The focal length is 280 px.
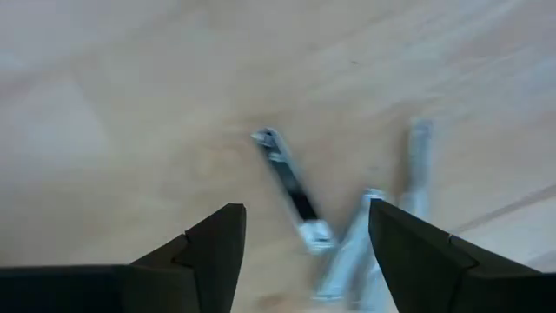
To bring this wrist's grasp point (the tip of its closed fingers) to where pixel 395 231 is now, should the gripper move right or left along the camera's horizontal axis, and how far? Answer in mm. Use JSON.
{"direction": "right", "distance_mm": 25}

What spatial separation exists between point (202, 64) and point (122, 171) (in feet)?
0.272

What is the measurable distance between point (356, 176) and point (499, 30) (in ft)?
0.393

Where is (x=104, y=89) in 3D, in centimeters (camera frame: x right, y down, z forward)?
(-10.2, -4.0, 16.2)

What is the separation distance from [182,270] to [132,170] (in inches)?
5.54

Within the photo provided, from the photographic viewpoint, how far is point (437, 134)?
177 millimetres

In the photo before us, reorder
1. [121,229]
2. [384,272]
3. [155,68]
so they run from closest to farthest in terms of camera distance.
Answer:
[384,272], [155,68], [121,229]

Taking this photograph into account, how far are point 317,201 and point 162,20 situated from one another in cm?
14.1

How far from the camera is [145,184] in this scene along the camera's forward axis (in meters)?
0.177

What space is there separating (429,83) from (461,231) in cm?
10.6

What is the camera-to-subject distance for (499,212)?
19.3 centimetres

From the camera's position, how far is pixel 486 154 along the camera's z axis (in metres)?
0.182

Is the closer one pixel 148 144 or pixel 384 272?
pixel 384 272

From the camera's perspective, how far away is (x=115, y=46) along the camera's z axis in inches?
6.19

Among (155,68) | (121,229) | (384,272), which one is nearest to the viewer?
(384,272)

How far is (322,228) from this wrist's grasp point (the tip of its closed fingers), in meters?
0.083

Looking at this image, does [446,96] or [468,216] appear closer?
[446,96]

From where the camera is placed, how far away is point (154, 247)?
0.614 feet

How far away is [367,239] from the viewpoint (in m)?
0.186

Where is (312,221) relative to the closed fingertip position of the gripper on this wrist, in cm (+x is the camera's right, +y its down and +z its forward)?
(1.1, 2.2, 7.5)

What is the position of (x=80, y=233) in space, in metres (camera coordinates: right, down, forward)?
(-0.131, 0.049, 0.182)

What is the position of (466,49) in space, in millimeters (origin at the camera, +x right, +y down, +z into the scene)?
(111, -65, 166)

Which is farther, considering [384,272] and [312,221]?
[312,221]

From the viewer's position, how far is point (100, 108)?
0.540 ft

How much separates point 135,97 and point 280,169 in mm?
96

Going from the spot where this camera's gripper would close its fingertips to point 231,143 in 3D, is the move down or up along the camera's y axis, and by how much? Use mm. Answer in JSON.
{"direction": "up", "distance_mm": 29}

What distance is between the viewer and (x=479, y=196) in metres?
0.189
